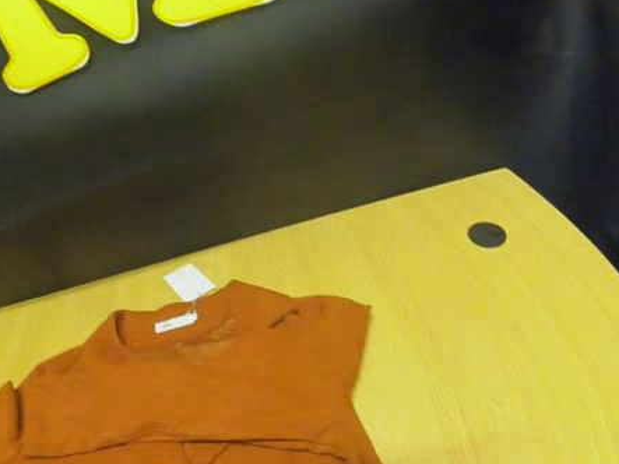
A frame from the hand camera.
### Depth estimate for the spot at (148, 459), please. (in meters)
0.363 m

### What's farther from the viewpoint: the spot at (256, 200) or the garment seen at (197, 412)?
the spot at (256, 200)

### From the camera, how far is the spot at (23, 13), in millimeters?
405 mm

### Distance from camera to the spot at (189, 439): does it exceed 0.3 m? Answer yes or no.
yes

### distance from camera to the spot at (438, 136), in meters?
0.645 m

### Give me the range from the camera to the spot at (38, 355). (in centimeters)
51.2 cm

